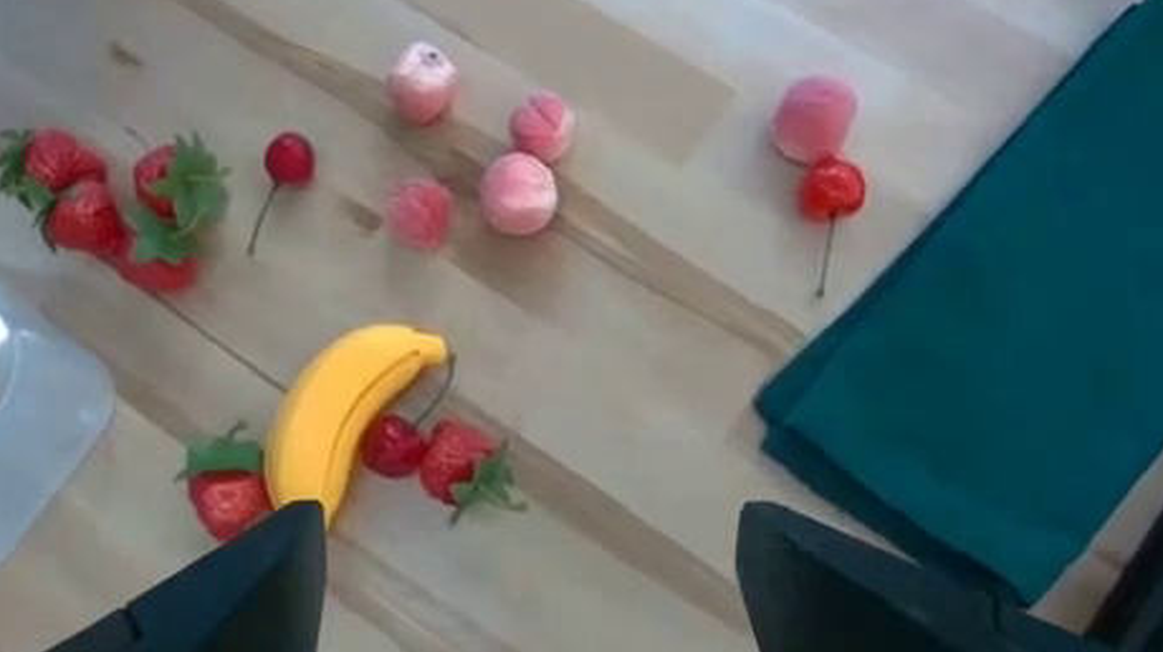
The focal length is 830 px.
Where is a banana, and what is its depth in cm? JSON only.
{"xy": [365, 370], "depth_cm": 32.5}
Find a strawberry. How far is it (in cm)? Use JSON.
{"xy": [231, 501], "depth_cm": 32.5}
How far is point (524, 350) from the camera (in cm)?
34.8
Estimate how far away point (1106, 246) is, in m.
0.322
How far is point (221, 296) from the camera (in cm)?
36.5
